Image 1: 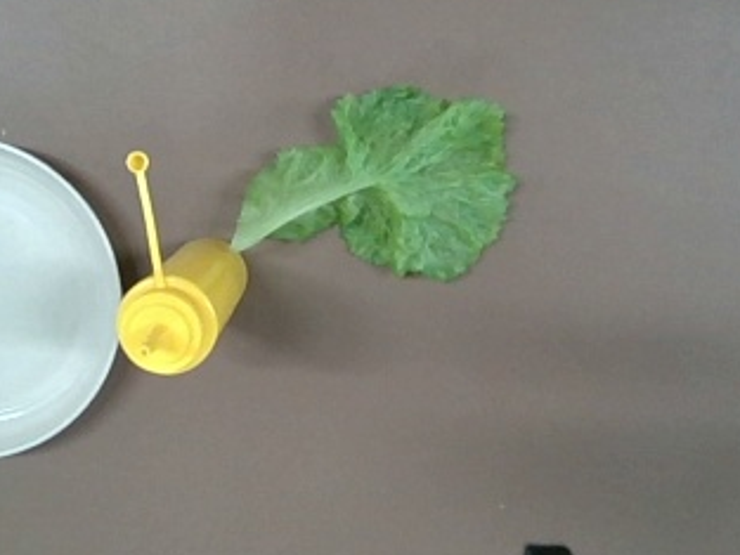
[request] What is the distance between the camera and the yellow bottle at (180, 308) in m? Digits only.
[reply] 0.415
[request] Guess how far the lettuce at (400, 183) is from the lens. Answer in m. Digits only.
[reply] 0.537
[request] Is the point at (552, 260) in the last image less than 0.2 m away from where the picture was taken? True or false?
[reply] False
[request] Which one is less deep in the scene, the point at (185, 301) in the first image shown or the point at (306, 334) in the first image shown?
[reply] point at (185, 301) in the first image shown
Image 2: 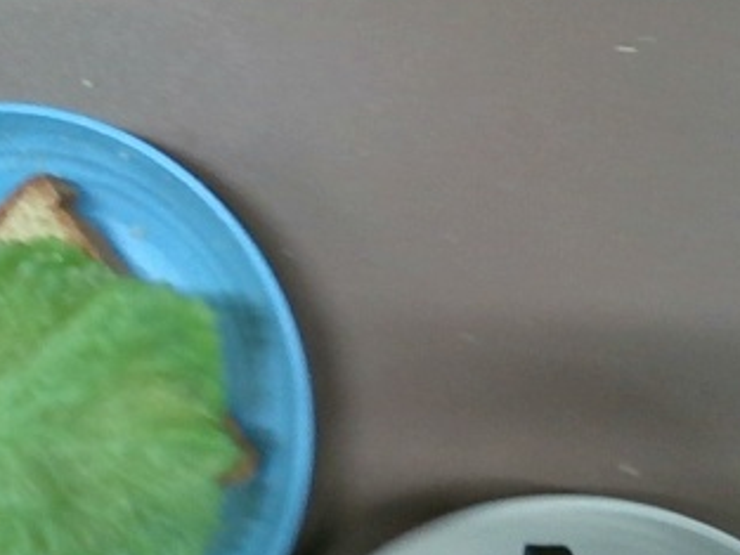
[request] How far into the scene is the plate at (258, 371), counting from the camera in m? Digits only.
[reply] 0.292
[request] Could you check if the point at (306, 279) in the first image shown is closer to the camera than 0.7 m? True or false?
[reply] True
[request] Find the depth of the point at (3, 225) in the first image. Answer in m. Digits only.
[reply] 0.546
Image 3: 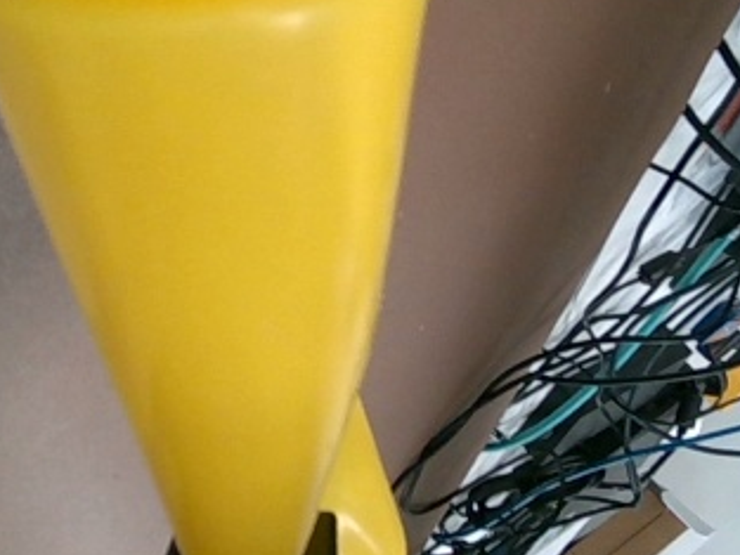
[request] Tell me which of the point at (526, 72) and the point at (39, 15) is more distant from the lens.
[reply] point at (526, 72)
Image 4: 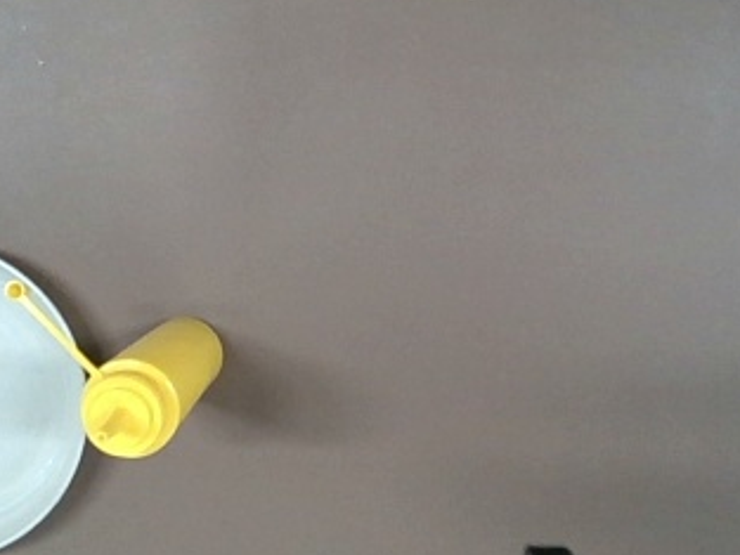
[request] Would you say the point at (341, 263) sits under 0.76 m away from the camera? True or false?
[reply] True
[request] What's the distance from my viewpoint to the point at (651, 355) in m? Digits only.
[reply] 0.569
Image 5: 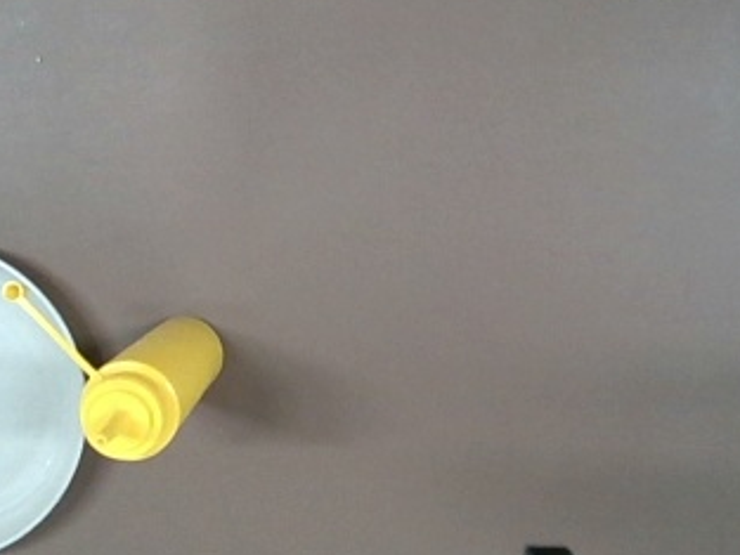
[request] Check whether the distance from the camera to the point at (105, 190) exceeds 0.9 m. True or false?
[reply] False
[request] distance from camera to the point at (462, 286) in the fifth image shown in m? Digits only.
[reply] 0.558
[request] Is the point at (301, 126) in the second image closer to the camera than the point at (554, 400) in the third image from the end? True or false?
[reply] True
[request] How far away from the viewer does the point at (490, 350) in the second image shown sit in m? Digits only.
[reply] 0.301
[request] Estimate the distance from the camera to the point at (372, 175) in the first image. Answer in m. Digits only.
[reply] 0.533
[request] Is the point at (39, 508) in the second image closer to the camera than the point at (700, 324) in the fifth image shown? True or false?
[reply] True
